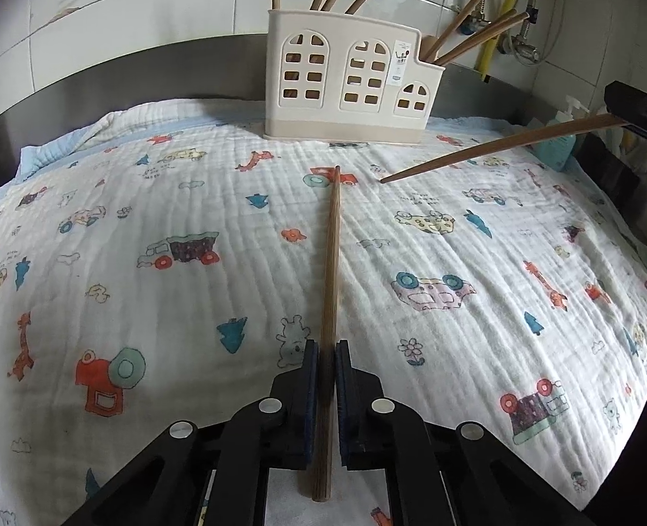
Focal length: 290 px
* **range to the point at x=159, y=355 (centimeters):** 11.6
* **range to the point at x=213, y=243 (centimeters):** 17.0
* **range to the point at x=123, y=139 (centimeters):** 28.1
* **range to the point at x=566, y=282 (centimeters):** 18.4
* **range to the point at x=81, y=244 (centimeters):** 15.6
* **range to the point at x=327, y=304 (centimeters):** 14.3
